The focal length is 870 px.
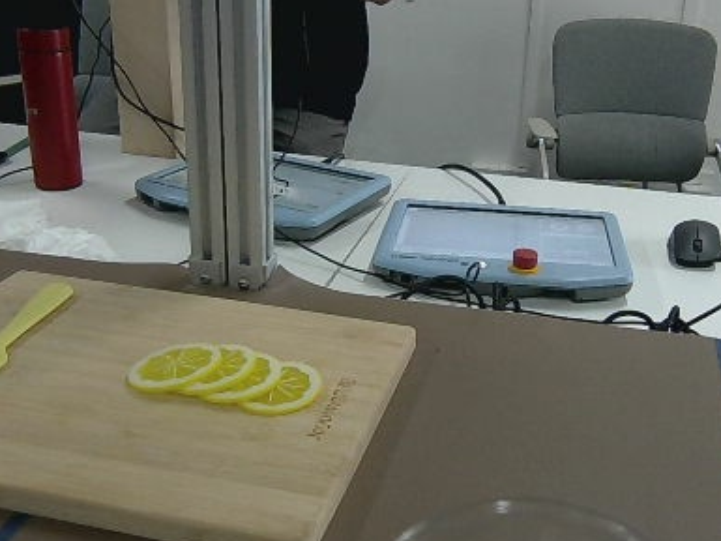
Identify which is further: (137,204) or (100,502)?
(137,204)

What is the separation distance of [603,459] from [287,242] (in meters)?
0.633

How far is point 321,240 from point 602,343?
51.2 cm

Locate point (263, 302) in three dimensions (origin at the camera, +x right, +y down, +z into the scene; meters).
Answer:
(-0.076, 0.025, 0.701)

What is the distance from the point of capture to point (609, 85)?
223.4 cm

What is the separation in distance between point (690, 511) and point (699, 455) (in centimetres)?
5.7

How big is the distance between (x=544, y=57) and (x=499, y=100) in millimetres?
184

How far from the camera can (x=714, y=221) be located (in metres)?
1.198

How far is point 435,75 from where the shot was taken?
2563mm

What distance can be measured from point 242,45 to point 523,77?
6.516 ft

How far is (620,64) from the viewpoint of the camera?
2213mm

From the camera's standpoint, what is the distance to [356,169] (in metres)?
1.272

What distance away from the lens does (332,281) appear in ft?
3.263

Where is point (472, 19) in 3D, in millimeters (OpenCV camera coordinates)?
(325, -730, 2470)

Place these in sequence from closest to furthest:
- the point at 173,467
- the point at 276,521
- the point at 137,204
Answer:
1. the point at 276,521
2. the point at 173,467
3. the point at 137,204

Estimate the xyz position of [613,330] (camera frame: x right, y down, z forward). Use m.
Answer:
(0.202, 0.048, 0.681)

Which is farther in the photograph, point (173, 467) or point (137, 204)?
point (137, 204)

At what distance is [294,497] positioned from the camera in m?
0.474

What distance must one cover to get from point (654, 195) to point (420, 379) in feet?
2.676

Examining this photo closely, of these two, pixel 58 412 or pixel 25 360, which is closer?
pixel 58 412

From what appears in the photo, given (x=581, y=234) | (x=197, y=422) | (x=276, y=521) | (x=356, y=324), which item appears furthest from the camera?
(x=581, y=234)

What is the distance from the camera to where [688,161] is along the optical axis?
2.204m

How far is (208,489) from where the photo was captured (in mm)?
480
